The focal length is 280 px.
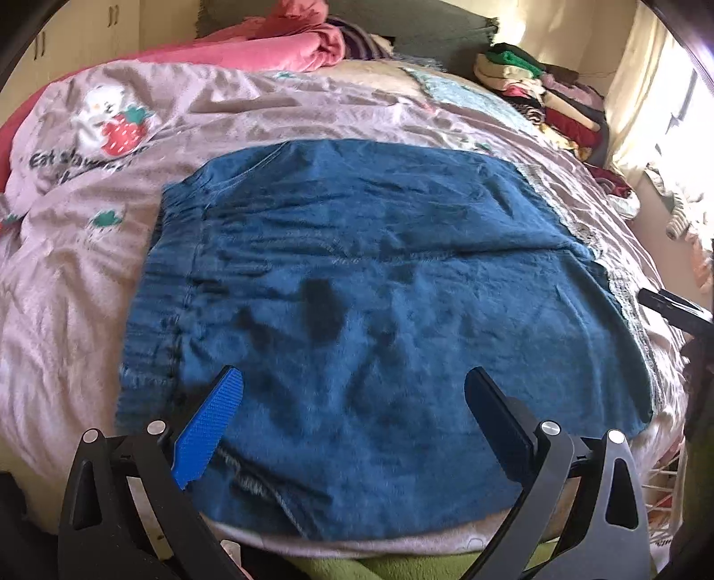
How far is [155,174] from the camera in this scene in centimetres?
21.0

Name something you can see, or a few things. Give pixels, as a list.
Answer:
- pink bedsheet [67, 290]
- pink blanket [286, 49]

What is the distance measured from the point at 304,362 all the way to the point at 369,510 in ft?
0.26

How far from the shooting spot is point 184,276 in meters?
0.13

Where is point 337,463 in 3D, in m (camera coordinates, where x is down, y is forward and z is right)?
(0.075, 0.105, -0.008)

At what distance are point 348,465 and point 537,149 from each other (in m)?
0.73

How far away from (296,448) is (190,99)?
46.9 cm

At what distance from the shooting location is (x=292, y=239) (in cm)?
17.3

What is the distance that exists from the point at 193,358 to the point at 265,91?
45.8 cm

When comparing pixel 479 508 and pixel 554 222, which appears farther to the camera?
pixel 554 222

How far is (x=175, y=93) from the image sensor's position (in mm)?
263

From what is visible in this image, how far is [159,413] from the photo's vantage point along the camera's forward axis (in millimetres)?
93

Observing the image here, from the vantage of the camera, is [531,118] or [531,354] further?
[531,118]

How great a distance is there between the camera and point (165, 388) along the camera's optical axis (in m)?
0.10

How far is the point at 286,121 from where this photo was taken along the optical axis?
28.6 cm

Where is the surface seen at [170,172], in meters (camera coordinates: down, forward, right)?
(-0.124, 0.214, -0.188)

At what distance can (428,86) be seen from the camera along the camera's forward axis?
719 mm

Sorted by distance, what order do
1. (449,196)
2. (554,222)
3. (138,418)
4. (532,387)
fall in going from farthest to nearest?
1. (554,222)
2. (449,196)
3. (532,387)
4. (138,418)
